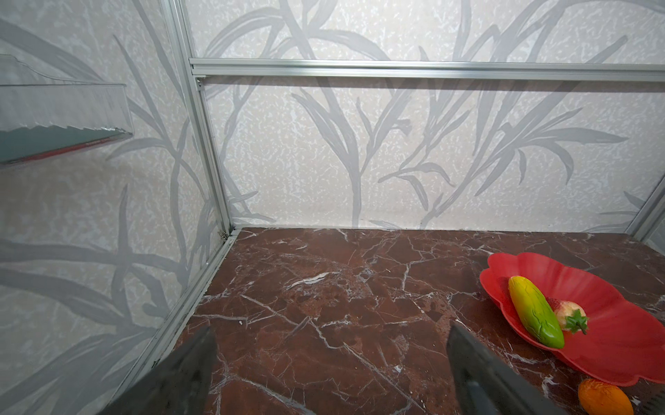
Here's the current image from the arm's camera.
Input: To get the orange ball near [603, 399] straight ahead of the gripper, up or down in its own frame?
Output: Down
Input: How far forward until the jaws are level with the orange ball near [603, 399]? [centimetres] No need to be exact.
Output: 10 cm
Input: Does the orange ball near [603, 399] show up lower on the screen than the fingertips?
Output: Yes
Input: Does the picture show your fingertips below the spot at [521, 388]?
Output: No
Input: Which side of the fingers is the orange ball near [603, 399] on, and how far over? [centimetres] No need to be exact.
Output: Right: 35 cm
